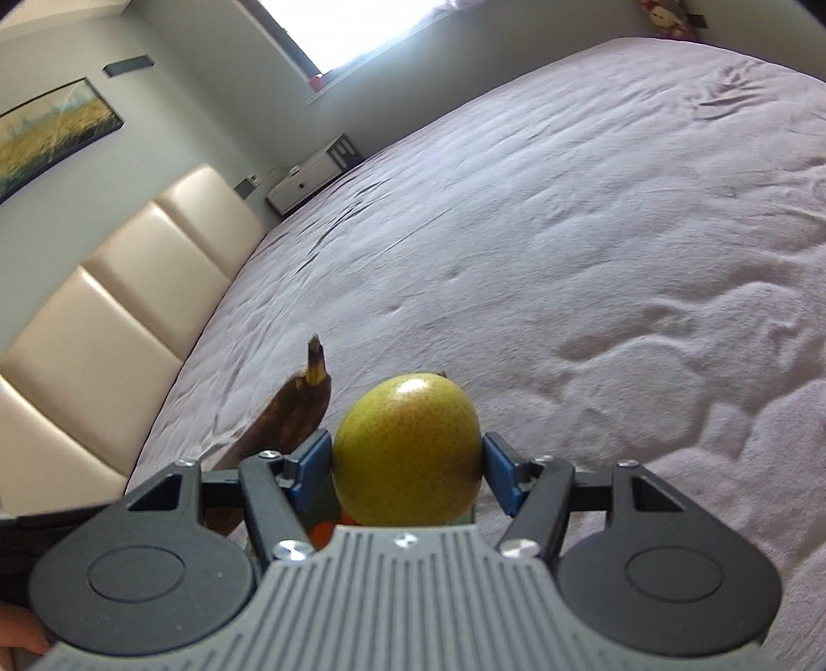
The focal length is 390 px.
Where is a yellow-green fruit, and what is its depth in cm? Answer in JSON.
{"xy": [408, 443], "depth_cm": 12.0}
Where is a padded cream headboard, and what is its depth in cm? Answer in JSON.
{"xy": [87, 378], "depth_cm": 85.4}
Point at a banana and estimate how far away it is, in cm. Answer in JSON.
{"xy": [297, 409], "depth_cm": 22.4}
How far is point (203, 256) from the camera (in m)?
1.412
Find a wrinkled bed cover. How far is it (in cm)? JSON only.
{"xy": [600, 243], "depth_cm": 39.7}
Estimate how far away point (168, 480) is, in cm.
7.6
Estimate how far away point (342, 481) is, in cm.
12.8
